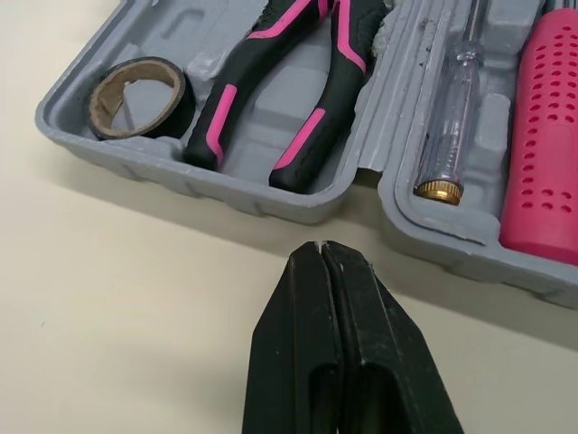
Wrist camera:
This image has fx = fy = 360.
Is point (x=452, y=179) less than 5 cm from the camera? no
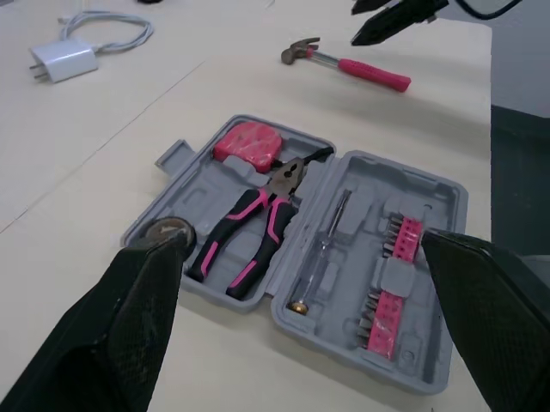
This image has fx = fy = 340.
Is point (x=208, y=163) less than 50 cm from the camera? yes
